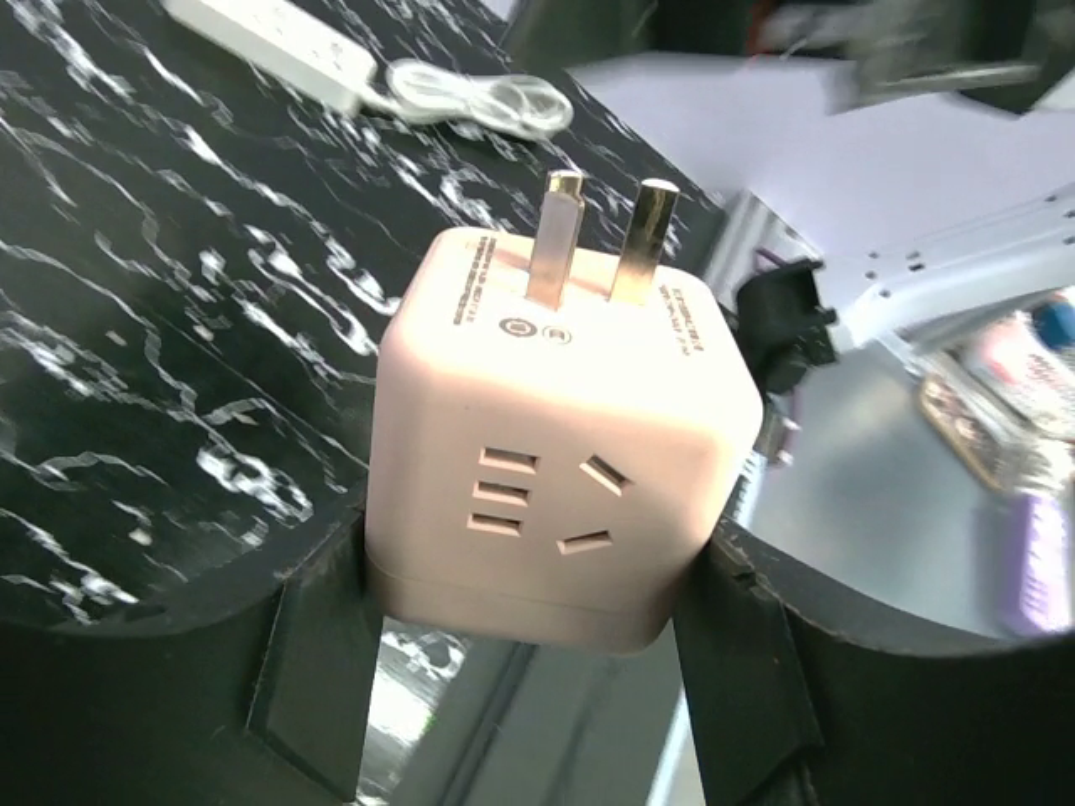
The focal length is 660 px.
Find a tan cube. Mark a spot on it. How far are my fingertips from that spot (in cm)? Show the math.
Where the fingertips would meet: pixel (531, 494), depth ≈ 14.9 cm
Tan cube: pixel (563, 429), depth ≈ 9.1 cm
Forward = object depth - fingertip depth = 9.1 - 14.9 = -5.8 cm
Right of the fingertips ≈ 0.5 cm
Down from the fingertips ≈ -1.7 cm
Total distance = √(forward² + right² + down²) = √((-5.8)² + 0.5² + (-1.7)²) = 6.1 cm
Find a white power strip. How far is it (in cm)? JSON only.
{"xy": [277, 26], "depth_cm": 51.8}
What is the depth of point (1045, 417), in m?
0.841
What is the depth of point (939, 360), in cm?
82.7
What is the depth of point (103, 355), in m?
0.391
